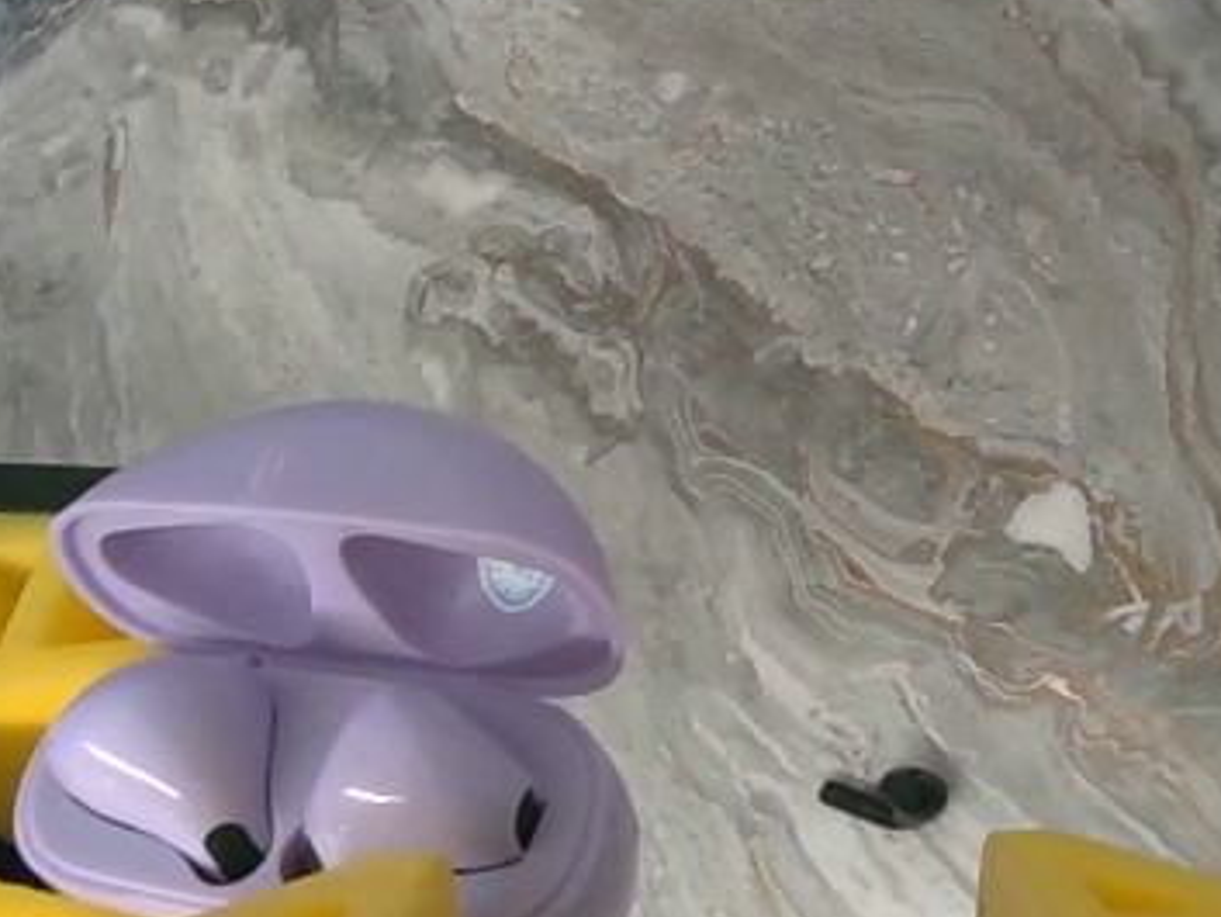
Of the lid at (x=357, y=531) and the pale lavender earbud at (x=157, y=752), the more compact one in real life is the pale lavender earbud.
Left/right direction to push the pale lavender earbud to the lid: right.
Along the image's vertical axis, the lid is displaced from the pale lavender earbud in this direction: up.
